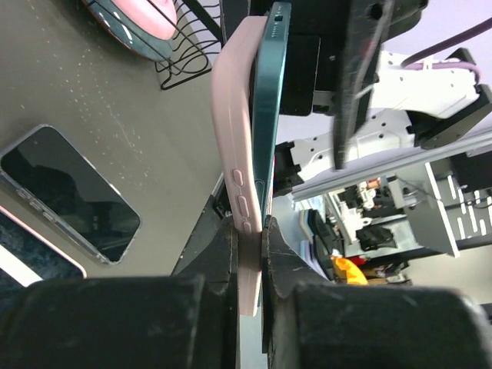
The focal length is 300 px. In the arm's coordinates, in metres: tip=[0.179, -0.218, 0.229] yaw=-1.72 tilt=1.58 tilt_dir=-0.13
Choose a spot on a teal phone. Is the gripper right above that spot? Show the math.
Teal phone: pixel (272, 50)
Spot straight below the gripper: (26, 299)
Gap right in the picture ≈ -0.067 m (as if seen from straight overhead; perspective puts the point's pixel right of the landing spot)
Gap up in the picture ≈ 0.007 m
Picture right, in the arm's axes = (cos(yaw), sin(yaw)) = (cos(-1.72), sin(-1.72)) = (-0.149, -0.989)
Picture up, in the arm's axes = (-sin(yaw), cos(yaw)) = (0.989, -0.149)
Move = gap right * picture right + gap up * picture up = -0.067 * (-0.149, -0.989) + 0.007 * (0.989, -0.149) = (0.017, 0.065) m
Target = tip + move = (0.179, -0.218) + (0.017, 0.065) = (0.196, -0.153) m
Distance to move = sqrt(0.017^2 + 0.065^2) = 0.067 m
Lined up (within 0.02 m)? 0.067 >= 0.02, so no
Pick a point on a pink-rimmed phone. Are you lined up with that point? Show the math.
Pink-rimmed phone: pixel (231, 71)
Spot straight below the gripper: (26, 299)
Gap right in the picture ≈ -0.072 m (as if seen from straight overhead; perspective puts the point's pixel right of the landing spot)
Gap up in the picture ≈ -0.003 m
Picture right, in the arm's axes = (cos(yaw), sin(yaw)) = (cos(-1.72), sin(-1.72)) = (-0.149, -0.989)
Picture up, in the arm's axes = (-sin(yaw), cos(yaw)) = (0.989, -0.149)
Move = gap right * picture right + gap up * picture up = -0.072 * (-0.149, -0.989) + (-0.003) * (0.989, -0.149) = (0.008, 0.072) m
Target = tip + move = (0.179, -0.218) + (0.008, 0.072) = (0.187, -0.146) m
Distance to move = sqrt(0.008^2 + 0.072^2) = 0.072 m
Lined up (within 0.02 m)? 0.072 >= 0.02, so no
